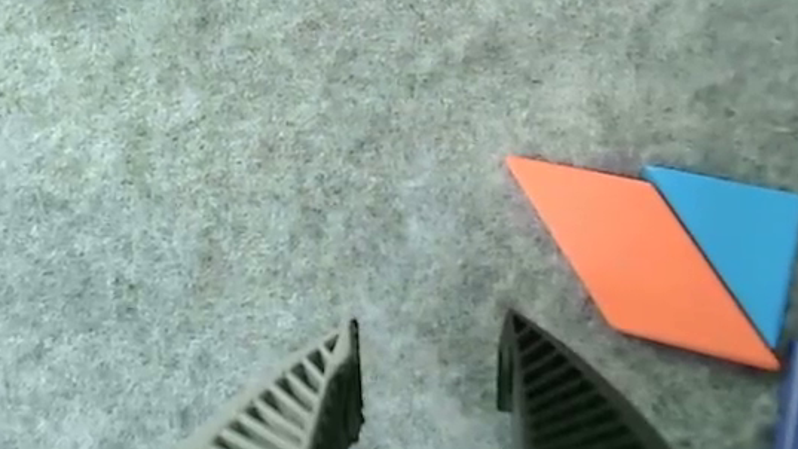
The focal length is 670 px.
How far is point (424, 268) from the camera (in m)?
0.16
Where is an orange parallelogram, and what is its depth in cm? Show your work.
Location: (639, 266)
Endpoints: (594, 298), (686, 232)
Size in pixels = sqrt((686 - 594)^2 + (298 - 232)^2) = 113 px
Physical size: about 2.5 cm
Depth = focal length * physical size / size in pixels = 670 * 2.5 / 113 = 14.8 cm
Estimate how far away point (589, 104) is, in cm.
16.5
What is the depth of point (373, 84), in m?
0.18
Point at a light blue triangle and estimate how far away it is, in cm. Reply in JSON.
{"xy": [739, 244], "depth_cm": 14.6}
